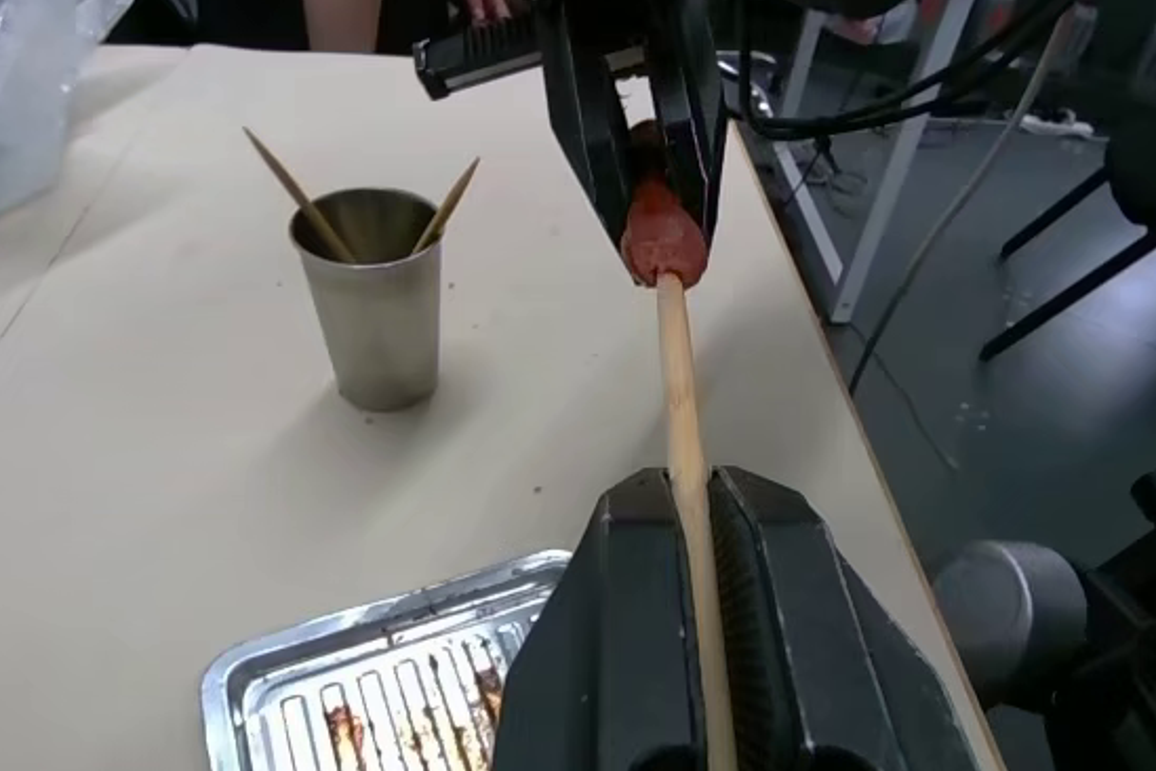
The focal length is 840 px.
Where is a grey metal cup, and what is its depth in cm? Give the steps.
Location: (375, 302)
Endpoints: (357, 190), (396, 410)
Size in pixels = √((396 - 357)² + (410 - 190)²) = 223 px
True size ≈ 9.7 cm
Distance = focal length × true size / size in pixels = 840 × 9.7 / 223 = 36.5 cm
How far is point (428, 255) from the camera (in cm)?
33.9
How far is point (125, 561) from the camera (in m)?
0.307
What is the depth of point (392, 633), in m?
0.285
